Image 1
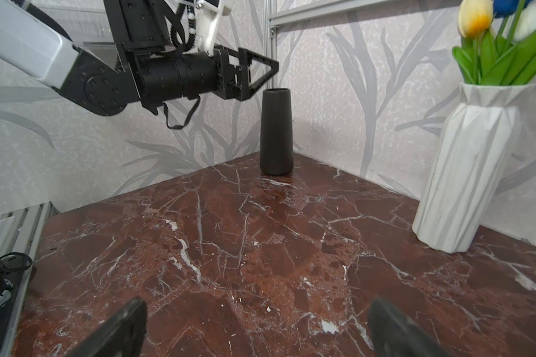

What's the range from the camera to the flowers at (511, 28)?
26.2 centimetres
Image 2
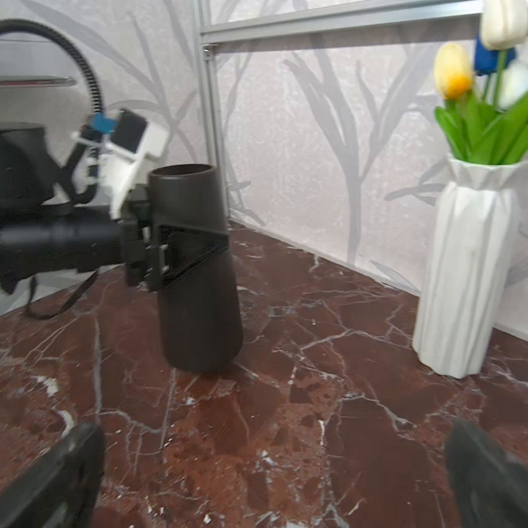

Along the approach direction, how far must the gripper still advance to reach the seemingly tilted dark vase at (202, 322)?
24.7 centimetres
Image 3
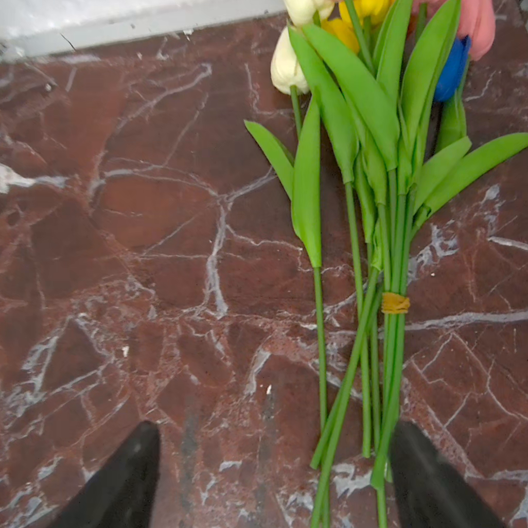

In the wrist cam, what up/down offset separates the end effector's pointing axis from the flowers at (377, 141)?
Up by 3.8 centimetres
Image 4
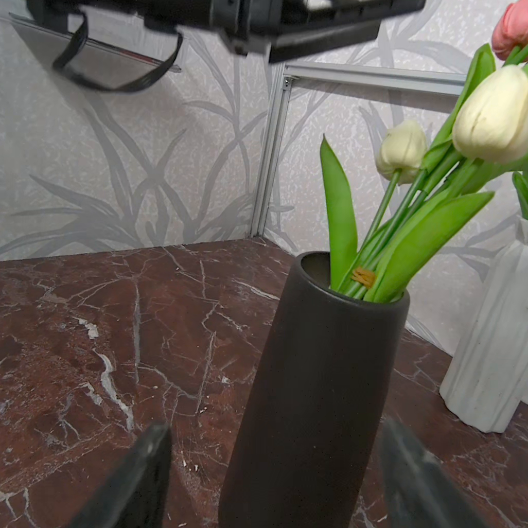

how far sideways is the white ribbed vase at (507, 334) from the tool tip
Right by 27.0 centimetres
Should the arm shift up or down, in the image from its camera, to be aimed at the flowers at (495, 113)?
Up
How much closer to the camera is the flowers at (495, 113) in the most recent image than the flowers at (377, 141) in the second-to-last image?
6.2 centimetres
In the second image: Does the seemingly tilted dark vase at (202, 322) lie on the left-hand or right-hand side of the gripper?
Left
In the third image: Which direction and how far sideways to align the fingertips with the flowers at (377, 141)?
Right by 7.3 centimetres
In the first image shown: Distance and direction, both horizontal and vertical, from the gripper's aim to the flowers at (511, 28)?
Right by 30.2 centimetres; up by 11.5 centimetres
